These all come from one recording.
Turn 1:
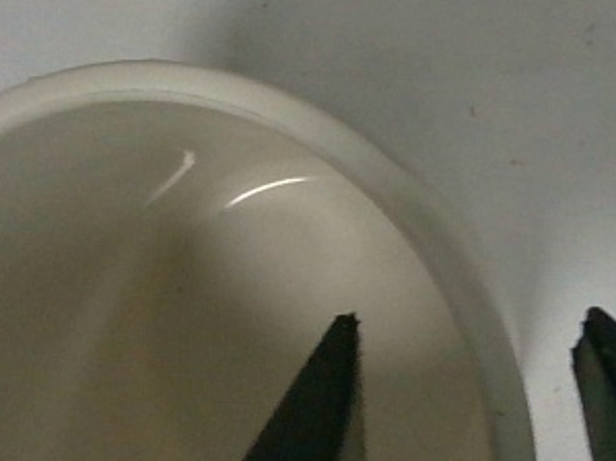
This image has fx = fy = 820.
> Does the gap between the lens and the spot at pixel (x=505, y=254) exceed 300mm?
no
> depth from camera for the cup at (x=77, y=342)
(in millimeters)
The cup at (x=77, y=342) sits about 162mm away.
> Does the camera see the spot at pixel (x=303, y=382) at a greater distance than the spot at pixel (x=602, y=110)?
no
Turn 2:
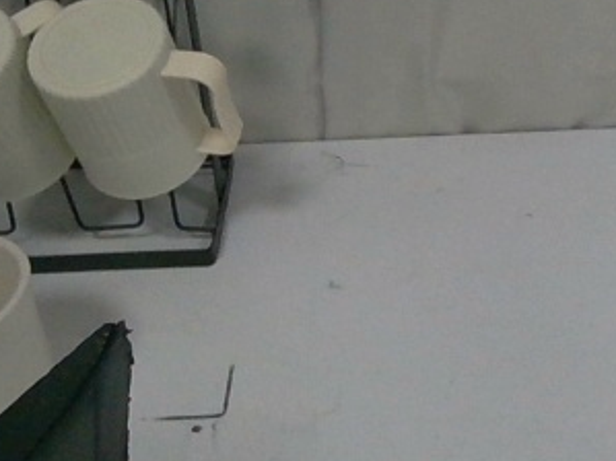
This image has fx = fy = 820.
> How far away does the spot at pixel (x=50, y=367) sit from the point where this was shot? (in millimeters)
432mm, roughly.
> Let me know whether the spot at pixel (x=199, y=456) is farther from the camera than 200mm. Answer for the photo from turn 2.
yes
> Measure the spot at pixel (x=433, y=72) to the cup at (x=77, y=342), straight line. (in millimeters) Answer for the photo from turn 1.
Close to 91mm.
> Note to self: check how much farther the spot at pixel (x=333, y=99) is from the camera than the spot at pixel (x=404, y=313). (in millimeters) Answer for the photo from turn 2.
139mm more distance.
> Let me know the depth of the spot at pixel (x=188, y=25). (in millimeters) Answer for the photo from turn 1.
The camera is 190mm from the spot at pixel (x=188, y=25).
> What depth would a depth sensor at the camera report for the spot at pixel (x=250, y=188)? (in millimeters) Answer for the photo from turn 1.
Roughly 179mm.
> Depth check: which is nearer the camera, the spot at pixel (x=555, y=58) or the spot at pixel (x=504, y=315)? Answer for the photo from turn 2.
The spot at pixel (x=504, y=315) is in front.
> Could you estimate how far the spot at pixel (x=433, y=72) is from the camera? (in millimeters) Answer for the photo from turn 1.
I'd estimate 176mm.
